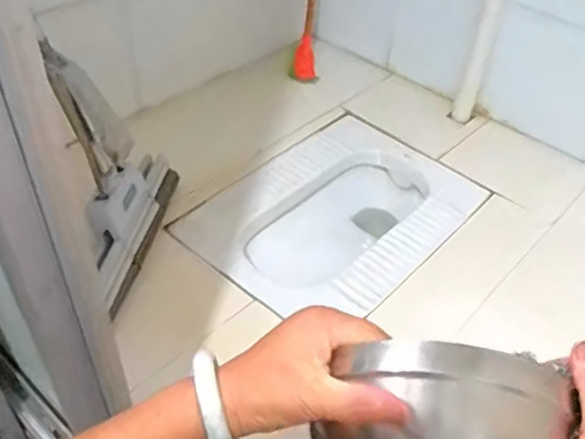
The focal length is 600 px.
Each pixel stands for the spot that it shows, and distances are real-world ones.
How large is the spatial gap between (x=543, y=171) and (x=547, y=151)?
102 mm

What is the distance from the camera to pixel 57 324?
53.0cm

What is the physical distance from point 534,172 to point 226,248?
72.7 cm

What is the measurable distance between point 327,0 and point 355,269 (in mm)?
753

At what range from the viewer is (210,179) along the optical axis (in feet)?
4.161

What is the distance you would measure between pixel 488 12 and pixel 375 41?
12.37 inches

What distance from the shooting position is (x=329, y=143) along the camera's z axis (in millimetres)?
1375

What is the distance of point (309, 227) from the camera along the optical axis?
138.7cm

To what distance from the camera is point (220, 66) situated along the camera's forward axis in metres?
1.505

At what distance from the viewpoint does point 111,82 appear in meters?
1.363

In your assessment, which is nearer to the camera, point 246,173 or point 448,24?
point 246,173

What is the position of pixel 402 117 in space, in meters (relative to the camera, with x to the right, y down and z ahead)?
(0.272, -0.253, 1.472)

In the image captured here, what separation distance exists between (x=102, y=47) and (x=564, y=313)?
1.079 m

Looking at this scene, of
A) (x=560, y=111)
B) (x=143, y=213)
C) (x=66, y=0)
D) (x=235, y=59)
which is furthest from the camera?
(x=235, y=59)

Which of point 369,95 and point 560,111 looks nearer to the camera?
point 560,111

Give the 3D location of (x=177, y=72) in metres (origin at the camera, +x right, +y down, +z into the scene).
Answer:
(-0.272, -0.349, 1.448)

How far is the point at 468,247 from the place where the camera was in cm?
117.9

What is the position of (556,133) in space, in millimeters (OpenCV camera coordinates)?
(626, -204, 1388)

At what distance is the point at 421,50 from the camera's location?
152.1cm

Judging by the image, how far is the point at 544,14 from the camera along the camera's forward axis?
1267mm

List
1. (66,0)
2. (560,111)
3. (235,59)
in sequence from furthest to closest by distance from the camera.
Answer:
(235,59) → (560,111) → (66,0)

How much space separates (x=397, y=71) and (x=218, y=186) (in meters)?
0.615

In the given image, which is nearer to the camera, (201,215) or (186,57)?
(201,215)
